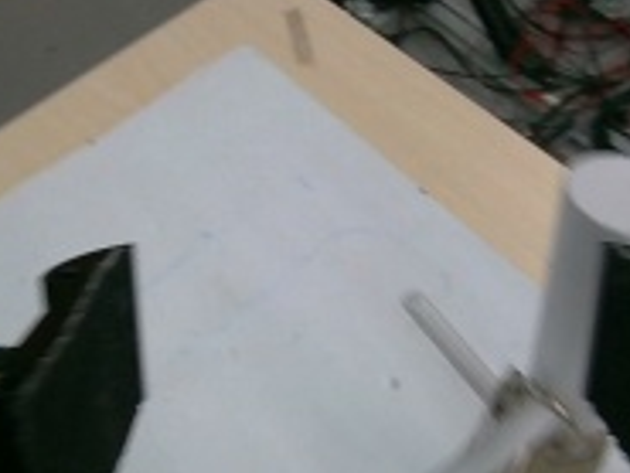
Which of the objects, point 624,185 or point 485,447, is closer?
point 624,185

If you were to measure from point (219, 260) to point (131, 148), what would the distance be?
122 millimetres

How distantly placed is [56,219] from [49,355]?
1.408ft

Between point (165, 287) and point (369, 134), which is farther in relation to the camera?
point (369, 134)

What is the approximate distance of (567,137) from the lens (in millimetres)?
1281

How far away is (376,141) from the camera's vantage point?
0.486 meters

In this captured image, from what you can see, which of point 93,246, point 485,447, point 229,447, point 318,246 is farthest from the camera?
point 93,246

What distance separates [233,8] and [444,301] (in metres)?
0.327

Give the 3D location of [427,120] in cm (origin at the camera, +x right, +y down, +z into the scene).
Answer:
(7.3, -7.5, 49.3)

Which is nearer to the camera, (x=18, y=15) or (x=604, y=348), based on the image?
(x=604, y=348)

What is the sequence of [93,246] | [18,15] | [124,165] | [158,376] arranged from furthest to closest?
[18,15] → [124,165] → [93,246] → [158,376]

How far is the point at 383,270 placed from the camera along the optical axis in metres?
0.417

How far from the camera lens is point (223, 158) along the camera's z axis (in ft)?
1.594

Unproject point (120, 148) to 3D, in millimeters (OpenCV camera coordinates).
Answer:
(-134, -61, 508)

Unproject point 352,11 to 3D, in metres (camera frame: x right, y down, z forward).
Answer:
(0.073, -0.453, 1.520)

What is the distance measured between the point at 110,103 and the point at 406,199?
255 millimetres

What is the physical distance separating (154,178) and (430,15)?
3.787ft

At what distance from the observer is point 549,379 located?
6.28 inches

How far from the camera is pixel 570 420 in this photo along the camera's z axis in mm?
166

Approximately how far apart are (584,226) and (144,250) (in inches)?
14.41

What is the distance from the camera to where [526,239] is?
16.54 inches

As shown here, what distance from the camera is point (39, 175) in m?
0.506

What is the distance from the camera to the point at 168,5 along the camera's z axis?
168.9cm
